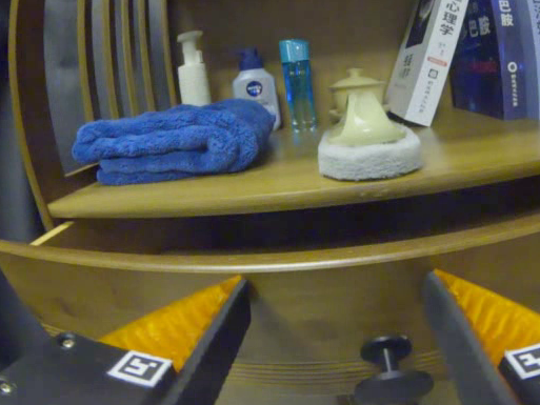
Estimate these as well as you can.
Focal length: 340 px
Do you think pixel column 471, row 300 or pixel column 282, row 166 is closer to the camera?
Answer: The closer one is pixel column 471, row 300.
Quick one: how much further out is pixel column 117, row 183 than pixel column 503, row 142?
Answer: 5.9 centimeters.
how far apart pixel column 117, row 183 and pixel column 519, row 78
Answer: Somewhere around 45.9 centimeters.
How far from the camera would you say pixel column 155, row 177 is?
Answer: 29.7 centimeters.
What's the depth to pixel column 519, row 78?
Answer: Looks like 30.1 centimeters.
